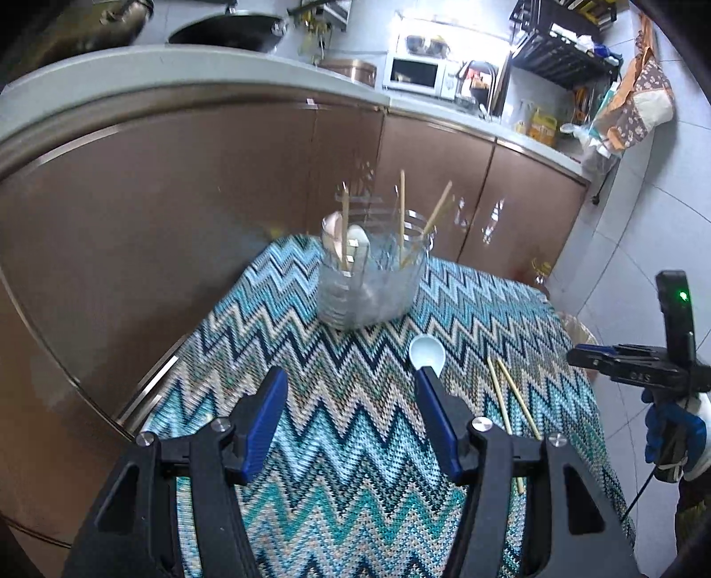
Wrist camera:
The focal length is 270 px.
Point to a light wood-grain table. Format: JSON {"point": null}
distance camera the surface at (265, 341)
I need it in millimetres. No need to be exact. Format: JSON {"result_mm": 321}
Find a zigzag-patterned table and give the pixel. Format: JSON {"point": [347, 445]}
